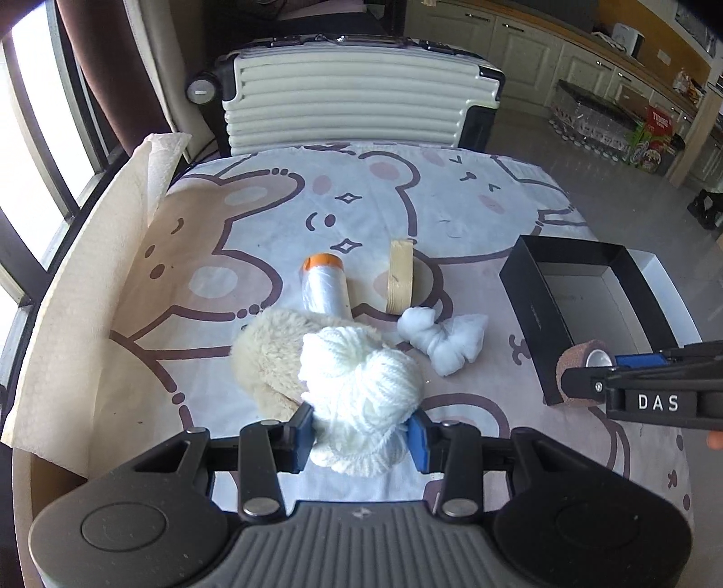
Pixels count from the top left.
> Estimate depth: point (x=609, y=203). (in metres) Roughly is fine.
Depth: 0.88 metres.
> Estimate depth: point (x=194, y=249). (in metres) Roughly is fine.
Depth: 0.40 metres.
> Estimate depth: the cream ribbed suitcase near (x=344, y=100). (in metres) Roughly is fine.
Depth: 0.46 metres.
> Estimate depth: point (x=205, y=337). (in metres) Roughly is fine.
Depth: 0.33 metres.
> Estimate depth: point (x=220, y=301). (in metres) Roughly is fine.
Depth: 0.36 metres.
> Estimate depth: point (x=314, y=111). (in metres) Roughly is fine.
Depth: 0.47 metres.
